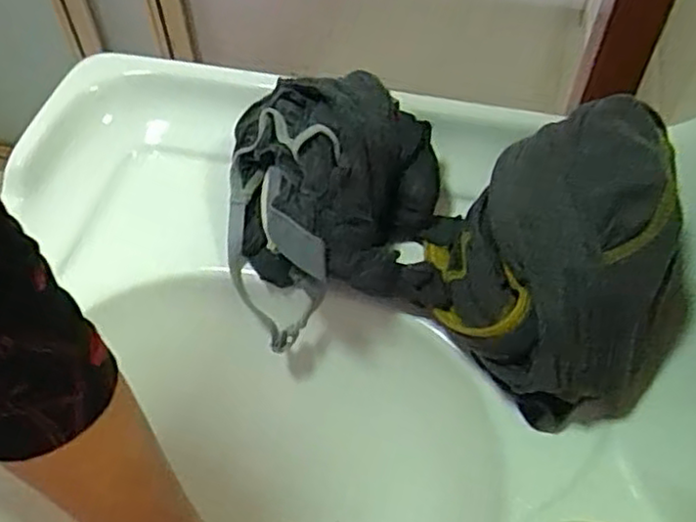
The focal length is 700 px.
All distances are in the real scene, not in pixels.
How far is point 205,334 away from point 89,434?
0.626ft

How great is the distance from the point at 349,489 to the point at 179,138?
27.5 cm

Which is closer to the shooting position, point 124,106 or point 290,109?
point 290,109

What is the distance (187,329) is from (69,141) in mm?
156

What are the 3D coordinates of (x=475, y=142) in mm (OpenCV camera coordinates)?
(86, -80, 480)

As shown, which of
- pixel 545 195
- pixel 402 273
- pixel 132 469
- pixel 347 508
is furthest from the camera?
pixel 347 508

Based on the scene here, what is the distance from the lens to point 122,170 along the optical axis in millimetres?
492

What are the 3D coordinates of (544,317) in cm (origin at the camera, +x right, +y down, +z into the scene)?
(10.0, 2.9, 36.4)

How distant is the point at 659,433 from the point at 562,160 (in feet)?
0.494

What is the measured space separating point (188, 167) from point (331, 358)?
0.171 m

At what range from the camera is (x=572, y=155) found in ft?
1.242

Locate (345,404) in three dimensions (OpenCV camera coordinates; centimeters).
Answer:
(-0.2, 9.8, 48.1)

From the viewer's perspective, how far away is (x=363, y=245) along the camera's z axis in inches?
16.25

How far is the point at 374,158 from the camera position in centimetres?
42.2

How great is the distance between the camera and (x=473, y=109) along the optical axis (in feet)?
1.573

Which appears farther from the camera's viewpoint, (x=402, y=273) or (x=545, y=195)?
(x=402, y=273)

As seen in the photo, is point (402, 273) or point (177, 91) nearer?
point (402, 273)

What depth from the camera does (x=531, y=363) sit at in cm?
37.2

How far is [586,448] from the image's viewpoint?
0.388m

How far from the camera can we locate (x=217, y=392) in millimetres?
490

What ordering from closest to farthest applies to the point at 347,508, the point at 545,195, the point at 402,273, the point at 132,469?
the point at 132,469
the point at 545,195
the point at 402,273
the point at 347,508

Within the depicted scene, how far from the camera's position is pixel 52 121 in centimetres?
48.2

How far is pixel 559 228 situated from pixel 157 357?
28.4 centimetres
